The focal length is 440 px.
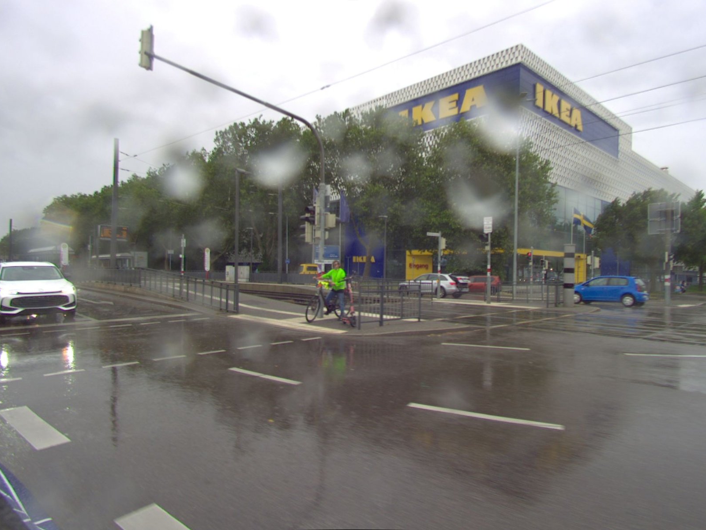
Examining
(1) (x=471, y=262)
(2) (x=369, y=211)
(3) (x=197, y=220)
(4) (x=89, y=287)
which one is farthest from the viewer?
(3) (x=197, y=220)

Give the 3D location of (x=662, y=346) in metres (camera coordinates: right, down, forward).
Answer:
(5.81, 1.49, 8.23)

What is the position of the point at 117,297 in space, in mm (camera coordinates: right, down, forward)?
(-11484, 1512, 21538)

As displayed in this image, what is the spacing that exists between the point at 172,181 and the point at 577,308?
66.4 m

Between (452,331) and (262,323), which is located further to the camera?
(262,323)

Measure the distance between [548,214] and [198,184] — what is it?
132ft

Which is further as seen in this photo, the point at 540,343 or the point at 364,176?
the point at 364,176

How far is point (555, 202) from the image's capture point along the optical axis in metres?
43.5

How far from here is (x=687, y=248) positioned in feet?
143

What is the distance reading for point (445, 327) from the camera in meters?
10.2

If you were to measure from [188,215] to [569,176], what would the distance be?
59.6 m

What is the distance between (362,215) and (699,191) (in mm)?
53357

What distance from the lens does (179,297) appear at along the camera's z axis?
17446 mm

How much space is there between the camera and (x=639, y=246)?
46013mm

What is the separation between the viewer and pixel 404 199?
163 feet

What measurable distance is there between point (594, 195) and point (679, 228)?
57467mm

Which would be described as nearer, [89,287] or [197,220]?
[89,287]

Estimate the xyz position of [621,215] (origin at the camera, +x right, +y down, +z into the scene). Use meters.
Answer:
(30.28, -5.37, 49.40)

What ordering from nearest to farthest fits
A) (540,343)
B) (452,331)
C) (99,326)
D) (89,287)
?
(540,343) → (452,331) → (99,326) → (89,287)

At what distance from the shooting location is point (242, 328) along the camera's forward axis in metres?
11.6

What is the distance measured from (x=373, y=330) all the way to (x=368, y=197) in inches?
1439

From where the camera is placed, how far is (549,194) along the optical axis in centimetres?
4329

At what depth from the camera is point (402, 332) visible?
31.7ft
